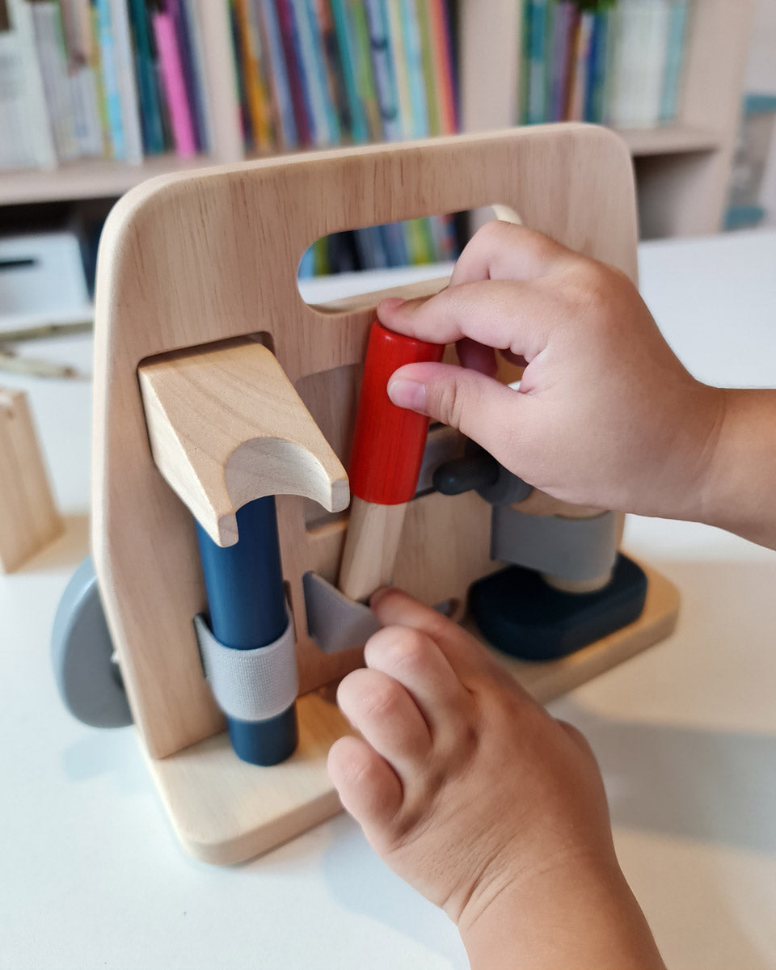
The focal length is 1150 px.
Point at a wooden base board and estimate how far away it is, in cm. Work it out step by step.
Pixel: (304, 789)
Edge pixels: (171, 820), (676, 614)
Size in the image = √((676 − 171)² + (820 − 614)²) = 545 px
Physical size ≈ 19.1 cm
Distance from the camera = focal length × physical size ÷ size in the image = 1150 × 19.1 ÷ 545 = 40.3 cm
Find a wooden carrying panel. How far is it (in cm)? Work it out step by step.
Pixel: (253, 289)
Edge pixels: (112, 638), (452, 139)
Size in the image = √((452 − 112)² + (638 − 139)²) = 604 px
Physical size ≈ 19.4 cm
Distance from the camera = focal length × physical size ÷ size in the image = 1150 × 19.4 ÷ 604 = 36.9 cm
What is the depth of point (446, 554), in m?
0.449
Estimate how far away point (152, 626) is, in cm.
38.6
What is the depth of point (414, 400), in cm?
36.5
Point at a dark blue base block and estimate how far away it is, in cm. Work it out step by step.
Pixel: (553, 611)
Edge pixels: (475, 619), (644, 600)
Size in the image = √((644 − 475)² + (619 − 600)²) = 170 px
Physical size ≈ 6.7 cm
Distance from the camera = focal length × physical size ÷ size in the image = 1150 × 6.7 ÷ 170 = 45.3 cm
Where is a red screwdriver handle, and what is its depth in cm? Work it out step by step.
Pixel: (388, 423)
Edge pixels: (382, 504), (396, 334)
Size in the image = √((396 − 382)² + (504 − 334)²) = 171 px
Physical size ≈ 5.6 cm
Distance from the camera = focal length × physical size ÷ size in the image = 1150 × 5.6 ÷ 171 = 37.7 cm
